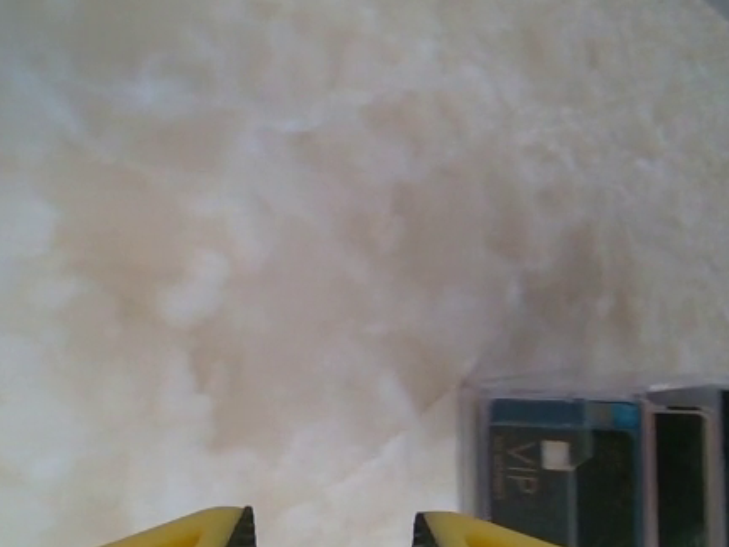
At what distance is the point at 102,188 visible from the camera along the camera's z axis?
0.570 ft

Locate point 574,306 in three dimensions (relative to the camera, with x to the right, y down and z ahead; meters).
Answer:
(0.103, 0.016, 0.333)

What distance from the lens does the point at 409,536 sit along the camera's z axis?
245mm

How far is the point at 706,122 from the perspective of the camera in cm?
46.3

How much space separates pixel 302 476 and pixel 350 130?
0.119 m

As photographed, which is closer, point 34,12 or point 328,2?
point 34,12

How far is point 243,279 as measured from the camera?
0.663ft

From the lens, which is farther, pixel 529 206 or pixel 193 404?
pixel 529 206

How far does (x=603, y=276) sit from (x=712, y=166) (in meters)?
0.176

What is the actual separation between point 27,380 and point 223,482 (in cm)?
6.5

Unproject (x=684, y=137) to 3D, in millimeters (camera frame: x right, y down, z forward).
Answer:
(203, -86, 435)

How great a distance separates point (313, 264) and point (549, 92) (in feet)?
0.563

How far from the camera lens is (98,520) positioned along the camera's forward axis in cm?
16.7

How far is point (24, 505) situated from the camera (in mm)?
155

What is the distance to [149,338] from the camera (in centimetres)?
18.0

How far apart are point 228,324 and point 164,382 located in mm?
26

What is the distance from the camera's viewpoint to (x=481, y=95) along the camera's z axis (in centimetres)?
29.0

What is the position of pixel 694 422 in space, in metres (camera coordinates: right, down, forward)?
(0.128, 0.058, 0.262)

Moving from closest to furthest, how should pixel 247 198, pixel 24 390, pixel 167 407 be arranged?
pixel 24 390, pixel 167 407, pixel 247 198

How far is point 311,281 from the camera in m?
0.220

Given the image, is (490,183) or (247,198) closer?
(247,198)

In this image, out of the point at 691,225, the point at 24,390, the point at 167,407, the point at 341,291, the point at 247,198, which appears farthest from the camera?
the point at 691,225

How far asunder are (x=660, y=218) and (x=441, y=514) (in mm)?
365
